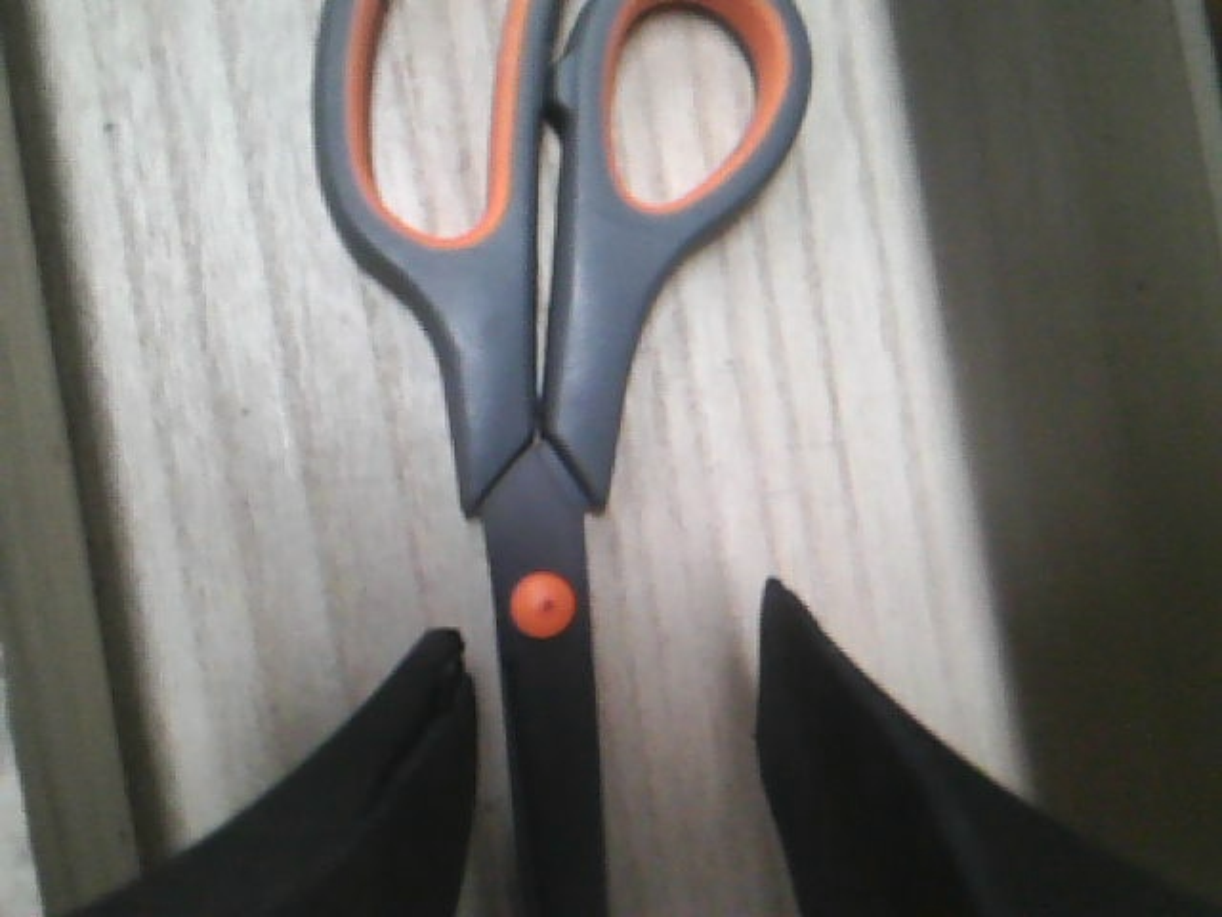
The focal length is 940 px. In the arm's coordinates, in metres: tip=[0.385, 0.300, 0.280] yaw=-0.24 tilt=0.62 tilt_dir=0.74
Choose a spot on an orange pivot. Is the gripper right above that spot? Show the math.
Orange pivot: pixel (545, 600)
Going straight down, the gripper lands at: (561, 674)
Offset right in the picture ≈ -0.004 m
Offset up in the picture ≈ 0.011 m
Picture right, in the arm's axes = (cos(yaw), sin(yaw)) = (cos(-0.24), sin(-0.24)) = (0.971, -0.238)
Picture up, in the arm's axes = (-sin(yaw), cos(yaw)) = (0.238, 0.971)
Move = offset right × picture right + offset up × picture up = -0.004 × (0.971, -0.238) + 0.011 × (0.238, 0.971) = (-0.001, 0.012) m
Target = tip + move = (0.385, 0.300) + (-0.001, 0.012) = (0.384, 0.312) m
Length of the move = √((-0.001)² + 0.012²) = 0.012 m
Lined up (within 0.02 m)? 0.012 < 0.02, so yes
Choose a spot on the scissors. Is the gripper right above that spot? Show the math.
Scissors: pixel (531, 444)
Going straight down, the gripper lands at: (561, 674)
Offset right in the picture ≈ -0.004 m
Offset up in the picture ≈ 0.035 m
Picture right, in the arm's axes = (cos(yaw), sin(yaw)) = (cos(-0.24), sin(-0.24)) = (0.971, -0.238)
Picture up, in the arm's axes = (-sin(yaw), cos(yaw)) = (0.238, 0.971)
Move = offset right × picture right + offset up × picture up = -0.004 × (0.971, -0.238) + 0.035 × (0.238, 0.971) = (0.004, 0.035) m
Target = tip + move = (0.385, 0.300) + (0.004, 0.035) = (0.389, 0.335) m
Length of the move = √(0.004² + 0.035²) = 0.035 m
Lined up (within 0.02 m)? 0.035 ≥ 0.02, so no
